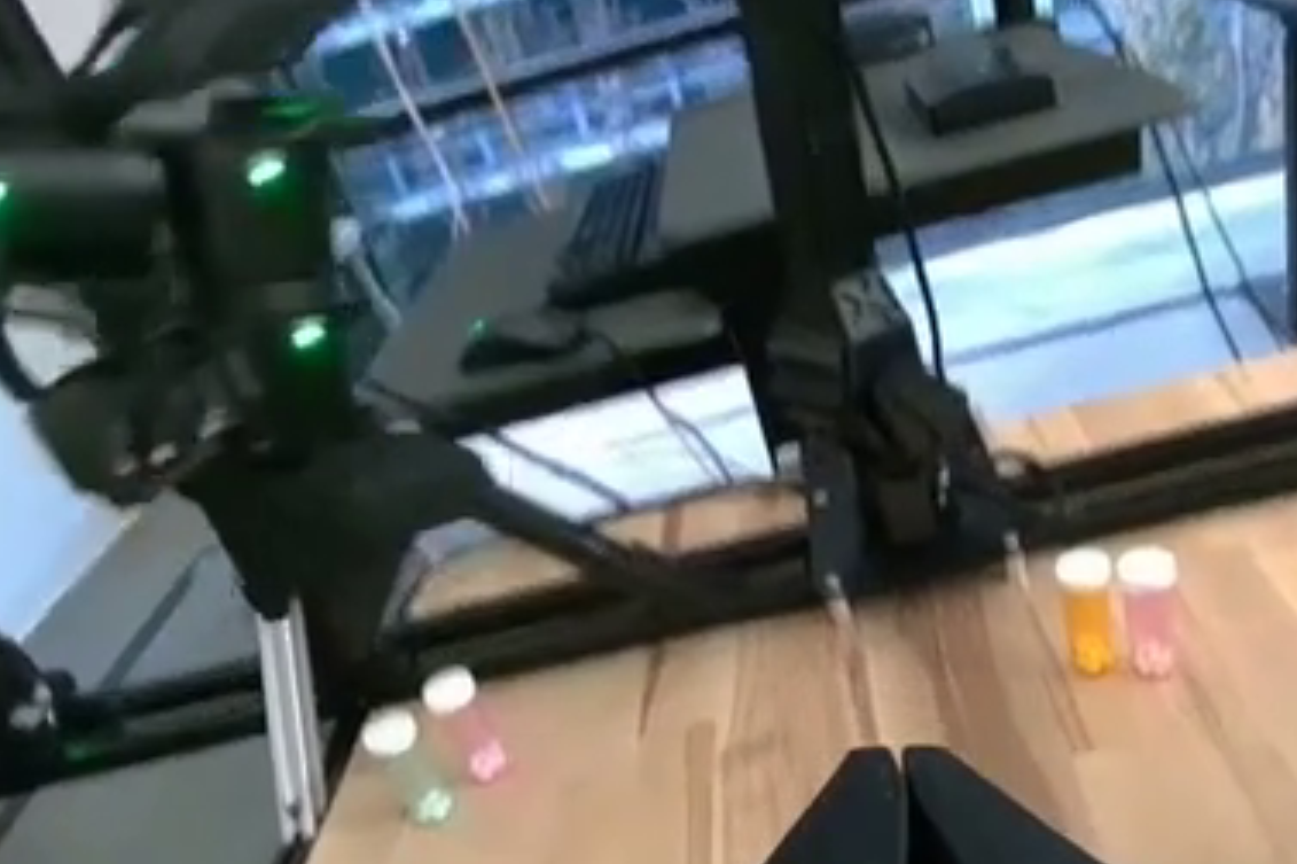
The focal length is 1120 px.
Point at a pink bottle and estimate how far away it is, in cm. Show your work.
Pixel: (452, 690)
Endpoints: (439, 672), (487, 782)
Apparent size = √((487 - 439)² + (782 - 672)²) = 120 px
Actual size ≈ 6.7 cm
Depth = focal length · actual size / apparent size = 1120 · 6.7 / 120 = 62.5 cm
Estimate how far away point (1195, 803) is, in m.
0.482
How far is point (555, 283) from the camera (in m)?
1.075
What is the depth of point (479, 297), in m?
1.119
